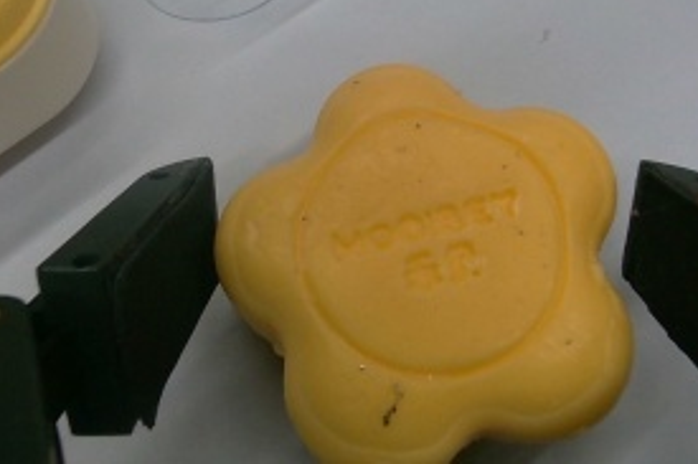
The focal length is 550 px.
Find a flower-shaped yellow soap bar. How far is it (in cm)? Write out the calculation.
Position in the image: (409, 267)
Endpoints: (225, 284), (599, 243)
Size in the image = √((599 − 225)² + (284 − 243)²) = 376 px
Physical size ≈ 5.5 cm
Distance from the camera = focal length × physical size ÷ size in the image = 550 × 5.5 ÷ 376 = 8.0 cm
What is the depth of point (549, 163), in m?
0.082
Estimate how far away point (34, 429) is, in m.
0.047
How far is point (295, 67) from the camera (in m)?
0.129
